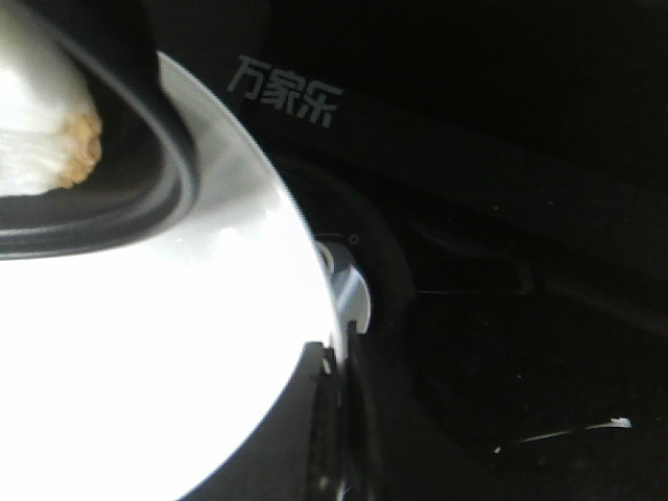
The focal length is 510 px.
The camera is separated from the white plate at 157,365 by 15.5 cm.
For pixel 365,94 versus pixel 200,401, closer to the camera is pixel 200,401.
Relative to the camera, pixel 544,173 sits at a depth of 17.1 cm.
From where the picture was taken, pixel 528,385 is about 16.7 cm away.
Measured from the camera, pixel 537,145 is 17.2 cm away.
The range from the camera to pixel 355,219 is 18.3 cm.
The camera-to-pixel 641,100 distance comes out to 16.4 cm.
